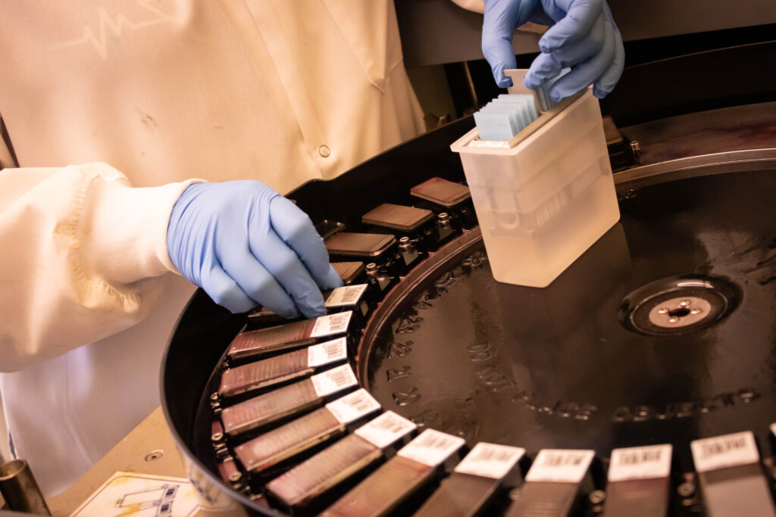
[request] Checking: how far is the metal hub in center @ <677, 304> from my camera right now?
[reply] 52.7 centimeters
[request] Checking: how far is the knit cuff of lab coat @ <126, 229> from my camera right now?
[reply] 61.0 centimeters
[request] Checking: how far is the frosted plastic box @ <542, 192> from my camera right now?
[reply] 55.3 centimeters
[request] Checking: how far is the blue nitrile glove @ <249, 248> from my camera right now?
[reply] 58.7 centimeters
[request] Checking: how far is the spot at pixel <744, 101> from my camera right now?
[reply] 68.6 centimeters
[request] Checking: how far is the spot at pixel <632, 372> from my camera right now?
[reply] 48.4 centimeters
